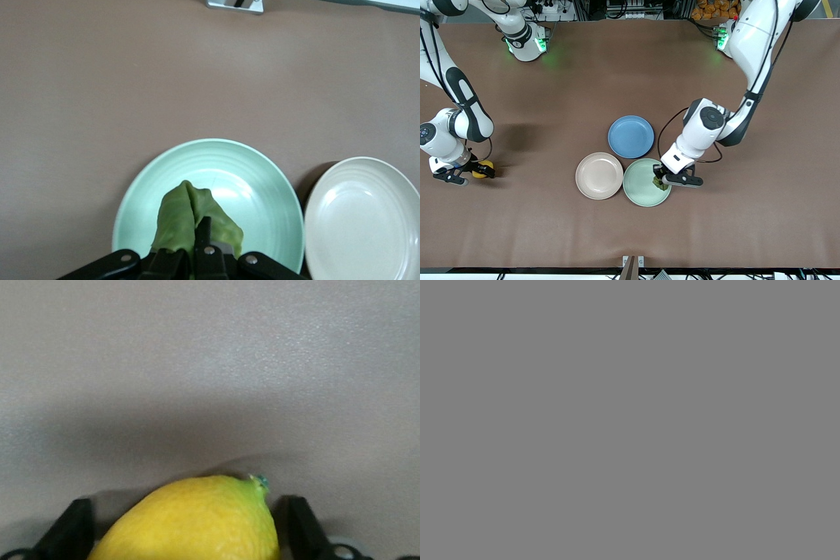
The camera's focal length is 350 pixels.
**Question:** How far to the side of the end effector does the lemon at pixel (x=194, y=538) lie, in metres?
**Answer:** Close to 0.004m to the right.

